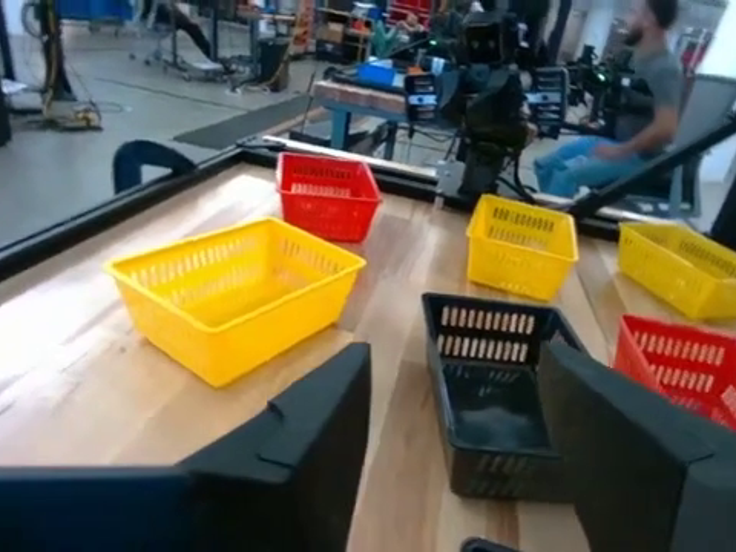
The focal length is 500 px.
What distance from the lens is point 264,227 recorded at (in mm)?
462

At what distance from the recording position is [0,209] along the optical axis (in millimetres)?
2386

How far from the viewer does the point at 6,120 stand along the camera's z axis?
3124 mm

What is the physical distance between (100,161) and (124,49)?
3.104 m

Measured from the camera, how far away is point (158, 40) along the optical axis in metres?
4.871

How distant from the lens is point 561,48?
550mm

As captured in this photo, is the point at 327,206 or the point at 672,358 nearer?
the point at 672,358

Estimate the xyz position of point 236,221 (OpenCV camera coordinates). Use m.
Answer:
(-0.151, -0.063, 0.598)

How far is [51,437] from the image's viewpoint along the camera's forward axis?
0.293 meters

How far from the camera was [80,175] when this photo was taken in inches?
113.47

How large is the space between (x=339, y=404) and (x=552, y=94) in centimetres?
55.8

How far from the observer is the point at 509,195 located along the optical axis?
0.735m

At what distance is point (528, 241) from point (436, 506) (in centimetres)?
42.8

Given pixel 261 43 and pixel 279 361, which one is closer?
pixel 279 361

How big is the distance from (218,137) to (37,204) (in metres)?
1.347

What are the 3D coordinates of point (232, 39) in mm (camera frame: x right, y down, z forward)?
(-1168, -2065, 4462)

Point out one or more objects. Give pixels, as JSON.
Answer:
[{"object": "seated person", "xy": [644, 92]}]
